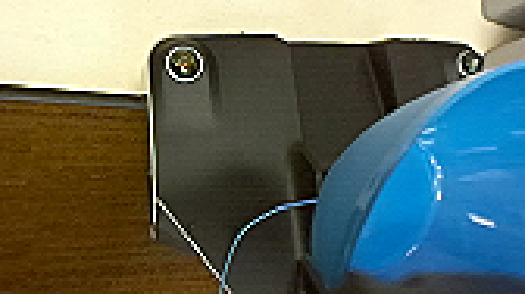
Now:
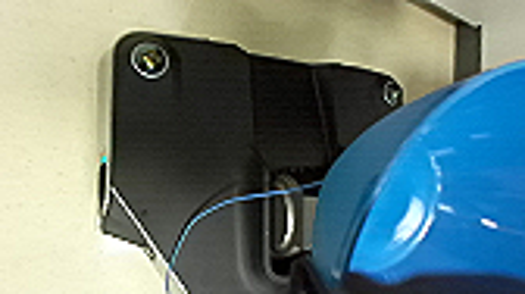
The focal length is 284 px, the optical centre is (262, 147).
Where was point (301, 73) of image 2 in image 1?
[352, 55]
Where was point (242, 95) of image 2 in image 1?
[284, 88]
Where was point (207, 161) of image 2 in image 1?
[252, 165]
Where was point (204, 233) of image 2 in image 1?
[255, 243]
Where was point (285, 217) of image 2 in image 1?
hidden
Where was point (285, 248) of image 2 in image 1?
hidden
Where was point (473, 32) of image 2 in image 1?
out of view
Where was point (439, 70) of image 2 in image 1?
out of view
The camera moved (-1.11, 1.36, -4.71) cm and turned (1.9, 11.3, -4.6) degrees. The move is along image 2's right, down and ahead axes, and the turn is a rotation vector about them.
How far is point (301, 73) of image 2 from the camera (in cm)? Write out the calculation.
Match in image 1: (352, 55)
Lens distortion: small
Corrected for the turn = (352, 55) rotated by (-1.9, -11.3, 4.6) degrees = (299, 74)
Parallax in x = 299 − 301 = -2 px, too small to triangulate
Estimated depth ≈ 63.6 cm
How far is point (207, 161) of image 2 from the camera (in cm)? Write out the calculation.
Match in image 1: (252, 165)
Lens distortion: small
Corrected for the turn = (252, 165) rotated by (-1.9, -11.3, 4.6) degrees = (193, 172)
Parallax in x = 193 − 207 = -14 px
Pixels from centre = 193 − 262 = -69 px
Depth = (focal length × move right − pixels from centre × move ahead) ÷ parallax = (284 × (-1.11) − (-69) × (-4.71)) ÷ (-14) = (-315.24 − 324.99) ÷ (-14) = -640.23 ÷ (-14) = 45.7 cm
